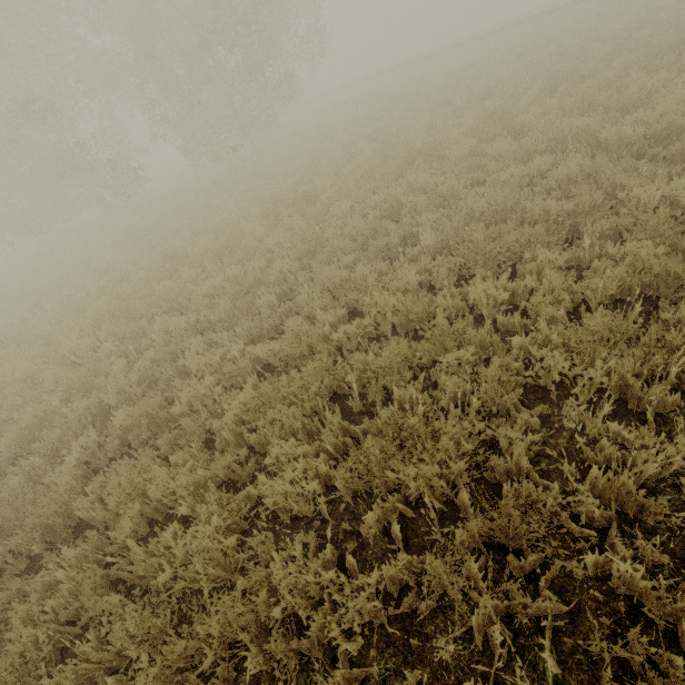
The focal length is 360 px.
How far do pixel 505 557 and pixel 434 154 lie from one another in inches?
391

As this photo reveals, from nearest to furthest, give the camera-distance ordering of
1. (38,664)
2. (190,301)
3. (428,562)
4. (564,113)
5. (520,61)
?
(428,562)
(38,664)
(190,301)
(564,113)
(520,61)

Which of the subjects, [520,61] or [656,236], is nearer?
[656,236]

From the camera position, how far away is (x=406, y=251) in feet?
20.8

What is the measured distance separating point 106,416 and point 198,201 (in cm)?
1413

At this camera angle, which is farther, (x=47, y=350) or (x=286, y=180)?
(x=286, y=180)

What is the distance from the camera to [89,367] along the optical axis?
6.90 meters

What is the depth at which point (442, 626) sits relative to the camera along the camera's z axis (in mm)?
2555

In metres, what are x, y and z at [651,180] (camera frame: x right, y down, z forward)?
(4.89, -2.57, 5.59)

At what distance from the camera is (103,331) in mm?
7727

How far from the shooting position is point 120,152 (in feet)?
55.5

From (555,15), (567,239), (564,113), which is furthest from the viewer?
(555,15)

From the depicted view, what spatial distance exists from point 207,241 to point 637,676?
10.9 meters

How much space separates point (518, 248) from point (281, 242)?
206 inches

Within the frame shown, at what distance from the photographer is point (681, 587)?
2.23 metres

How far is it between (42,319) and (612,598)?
13788 millimetres

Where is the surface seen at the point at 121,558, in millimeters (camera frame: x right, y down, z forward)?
(-2387, 2333, 3885)

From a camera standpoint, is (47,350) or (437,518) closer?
(437,518)

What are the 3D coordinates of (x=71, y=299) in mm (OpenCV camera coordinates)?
(-7981, -1274, 10491)

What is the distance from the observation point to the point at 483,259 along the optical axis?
524cm

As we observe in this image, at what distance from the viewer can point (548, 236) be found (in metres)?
4.85

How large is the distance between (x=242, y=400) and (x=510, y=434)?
3005mm

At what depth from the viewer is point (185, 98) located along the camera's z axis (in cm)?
1829
